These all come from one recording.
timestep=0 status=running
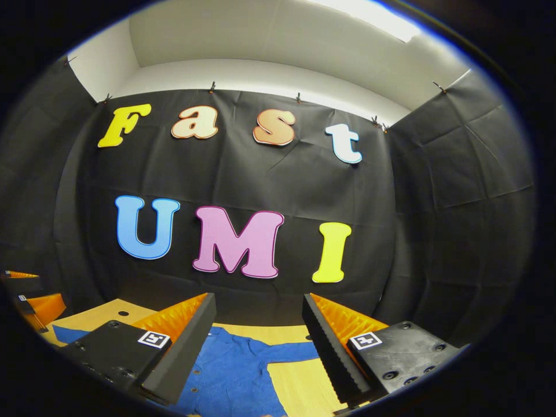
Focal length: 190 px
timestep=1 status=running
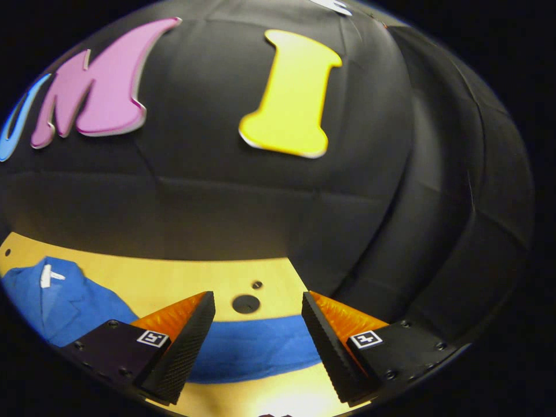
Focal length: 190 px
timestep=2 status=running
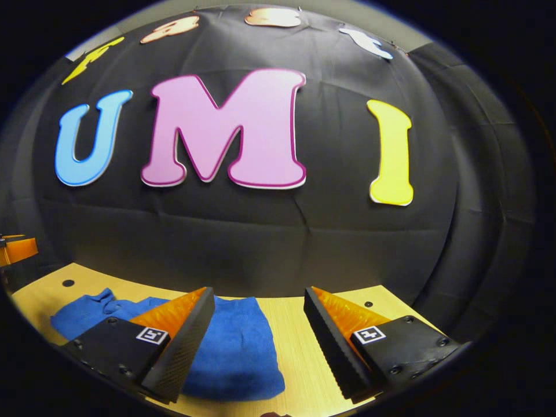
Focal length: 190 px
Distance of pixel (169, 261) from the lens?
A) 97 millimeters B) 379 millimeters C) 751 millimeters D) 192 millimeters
B
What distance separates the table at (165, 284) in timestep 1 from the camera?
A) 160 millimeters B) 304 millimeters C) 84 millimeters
B
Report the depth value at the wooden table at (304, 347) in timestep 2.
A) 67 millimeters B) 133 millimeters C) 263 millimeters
C
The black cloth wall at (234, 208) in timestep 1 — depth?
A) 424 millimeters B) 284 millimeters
A
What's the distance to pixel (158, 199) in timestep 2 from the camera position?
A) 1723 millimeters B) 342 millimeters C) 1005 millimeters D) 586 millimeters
B
